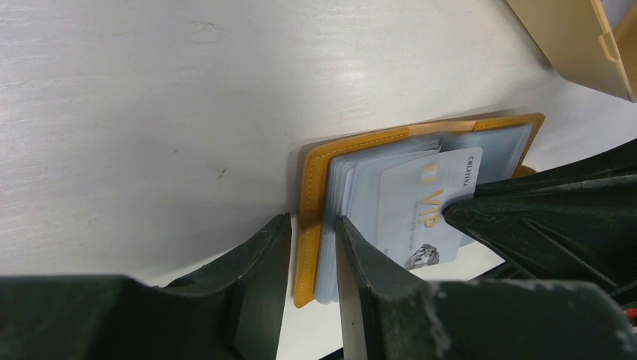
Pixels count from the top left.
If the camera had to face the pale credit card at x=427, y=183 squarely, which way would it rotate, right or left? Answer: right
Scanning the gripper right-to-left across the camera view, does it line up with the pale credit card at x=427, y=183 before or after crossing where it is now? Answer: before
